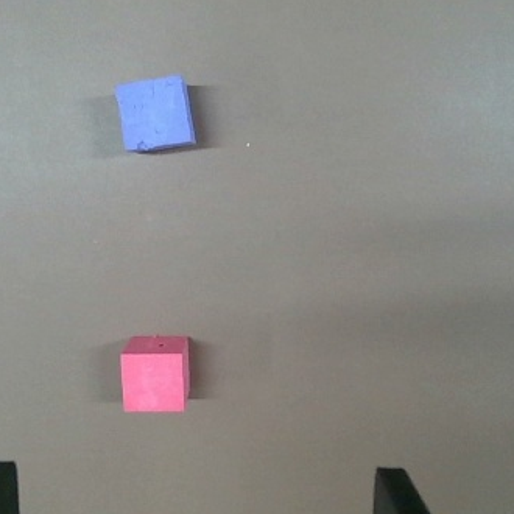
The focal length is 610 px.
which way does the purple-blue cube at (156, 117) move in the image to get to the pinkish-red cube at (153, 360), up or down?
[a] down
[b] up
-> [a] down
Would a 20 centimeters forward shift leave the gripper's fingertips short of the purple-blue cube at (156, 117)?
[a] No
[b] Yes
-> [b] Yes
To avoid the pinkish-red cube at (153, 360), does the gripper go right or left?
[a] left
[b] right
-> [b] right
